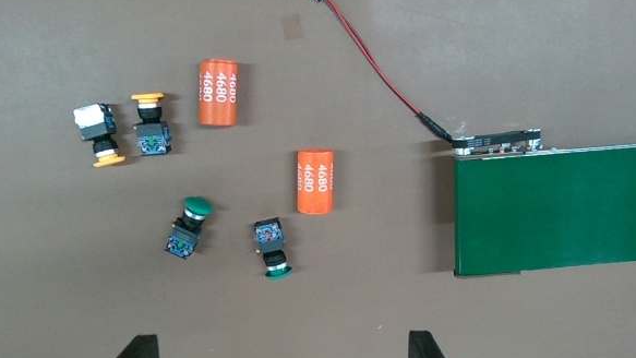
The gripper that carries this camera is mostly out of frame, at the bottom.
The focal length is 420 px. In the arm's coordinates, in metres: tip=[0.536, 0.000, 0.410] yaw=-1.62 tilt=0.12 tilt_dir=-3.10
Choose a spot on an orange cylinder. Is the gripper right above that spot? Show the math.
Orange cylinder: at (315, 162)
Spot straight below the gripper: (301, 171)
Error right in the image ≈ 0.018 m
Error up in the image ≈ 0.011 m
Image right, in the arm's axes = (cos(yaw), sin(yaw)) = (cos(-1.62), sin(-1.62)) = (-0.049, -0.999)
Image up, in the arm's axes = (-sin(yaw), cos(yaw)) = (0.999, -0.049)
Move = error right * image right + error up * image up = 0.018 * (-0.049, -0.999) + 0.011 * (0.999, -0.049) = (0.010, -0.019) m
New position = tip + move = (0.536, 0.000) + (0.010, -0.019) = (0.546, -0.019) m
Distance to move = sqrt(0.010^2 + (-0.019)^2) = 0.021 m
Lined up (within 0.02 m)? 0.021 >= 0.02, so no
